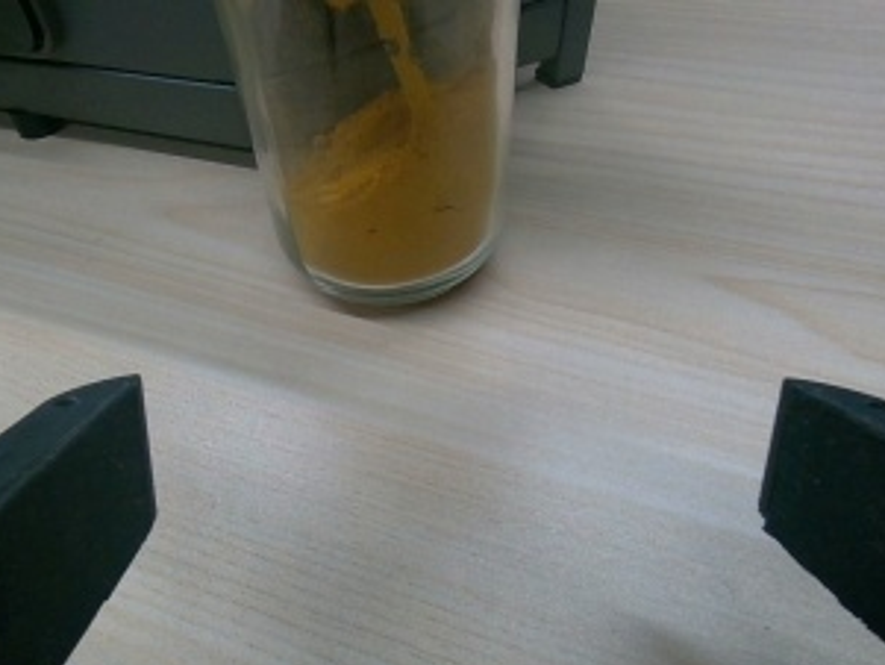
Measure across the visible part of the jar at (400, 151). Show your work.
Actual size ≈ 5.4 cm
Opposite edges: (257, 151), (504, 151)
Size in pixels = 504 - 257 = 247 px
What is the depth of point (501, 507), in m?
0.125
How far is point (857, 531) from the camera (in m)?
0.073
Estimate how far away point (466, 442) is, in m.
0.134
